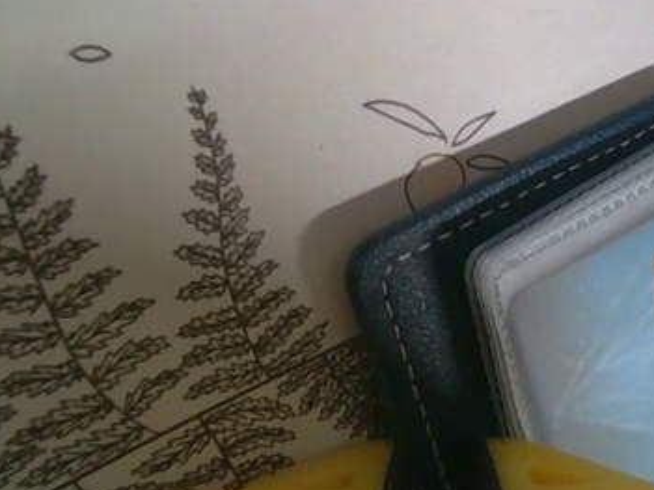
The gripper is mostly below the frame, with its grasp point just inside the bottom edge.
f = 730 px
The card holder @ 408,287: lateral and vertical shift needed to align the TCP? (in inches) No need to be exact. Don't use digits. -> zero inches to the left, one inch up
